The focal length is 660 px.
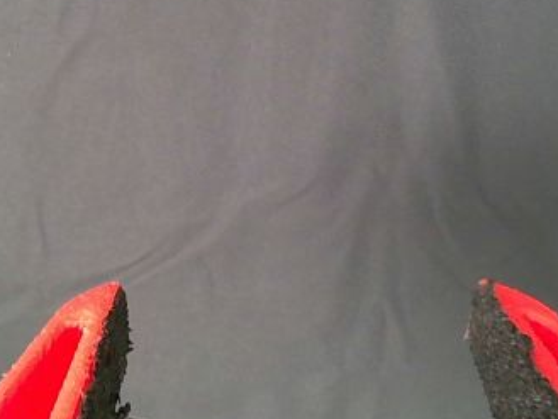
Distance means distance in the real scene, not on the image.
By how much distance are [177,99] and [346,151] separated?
0.076 meters

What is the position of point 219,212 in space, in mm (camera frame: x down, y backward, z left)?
(1, -293, 27)

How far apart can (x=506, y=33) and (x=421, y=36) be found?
0.110 feet

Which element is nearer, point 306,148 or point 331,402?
point 306,148

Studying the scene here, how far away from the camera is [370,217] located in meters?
0.291

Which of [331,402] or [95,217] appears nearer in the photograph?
[95,217]

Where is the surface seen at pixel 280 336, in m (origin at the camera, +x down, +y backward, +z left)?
(0.059, -0.314, 0.000)

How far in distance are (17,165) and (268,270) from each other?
123 mm

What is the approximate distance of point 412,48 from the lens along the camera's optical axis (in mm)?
264

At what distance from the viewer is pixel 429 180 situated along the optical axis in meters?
0.284

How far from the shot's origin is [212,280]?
12.02 inches

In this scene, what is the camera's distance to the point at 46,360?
3.15 inches

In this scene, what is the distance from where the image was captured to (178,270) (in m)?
0.304

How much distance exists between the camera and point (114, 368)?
0.088 meters

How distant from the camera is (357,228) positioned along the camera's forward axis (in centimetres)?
29.3

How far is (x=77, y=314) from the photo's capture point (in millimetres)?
86

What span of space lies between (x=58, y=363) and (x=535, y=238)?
0.826 feet

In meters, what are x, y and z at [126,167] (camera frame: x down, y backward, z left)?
(-0.019, -0.286, 0.068)

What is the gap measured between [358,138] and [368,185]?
0.022 m

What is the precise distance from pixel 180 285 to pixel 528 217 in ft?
0.516

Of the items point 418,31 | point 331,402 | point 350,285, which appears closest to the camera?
point 418,31

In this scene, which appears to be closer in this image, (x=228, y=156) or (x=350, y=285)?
(x=228, y=156)

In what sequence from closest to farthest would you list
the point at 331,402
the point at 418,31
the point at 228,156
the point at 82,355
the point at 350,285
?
the point at 82,355
the point at 418,31
the point at 228,156
the point at 350,285
the point at 331,402
